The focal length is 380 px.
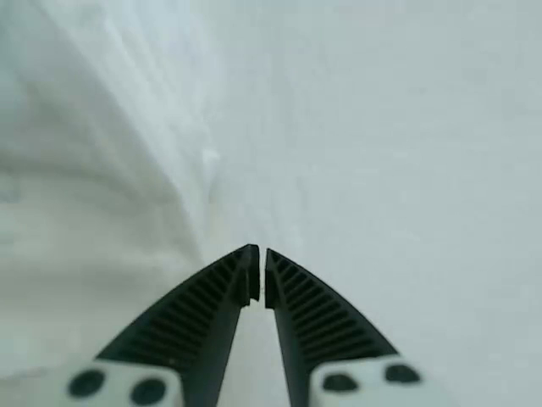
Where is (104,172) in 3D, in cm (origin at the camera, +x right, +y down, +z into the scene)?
(-7.1, -1.3, 15.5)

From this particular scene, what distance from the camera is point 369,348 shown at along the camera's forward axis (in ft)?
0.283

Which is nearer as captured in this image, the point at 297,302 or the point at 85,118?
the point at 297,302

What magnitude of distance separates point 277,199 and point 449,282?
84mm

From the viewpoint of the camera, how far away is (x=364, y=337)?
0.090 m

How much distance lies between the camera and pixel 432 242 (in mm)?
164

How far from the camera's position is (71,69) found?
0.146m

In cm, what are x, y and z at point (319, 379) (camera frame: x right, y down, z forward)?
(0.8, 3.5, 7.6)

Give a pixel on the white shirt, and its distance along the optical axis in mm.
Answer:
(85, 170), 155 mm

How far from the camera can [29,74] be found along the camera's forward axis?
5.76 inches

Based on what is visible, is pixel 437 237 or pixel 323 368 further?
pixel 437 237

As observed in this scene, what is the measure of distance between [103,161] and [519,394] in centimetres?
21.6

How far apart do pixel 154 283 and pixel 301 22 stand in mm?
123

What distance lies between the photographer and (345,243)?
16.4cm

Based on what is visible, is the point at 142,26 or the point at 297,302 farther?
the point at 142,26

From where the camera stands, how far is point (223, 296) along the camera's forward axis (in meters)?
0.106

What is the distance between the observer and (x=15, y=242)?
0.537ft

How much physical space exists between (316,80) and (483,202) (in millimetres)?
86
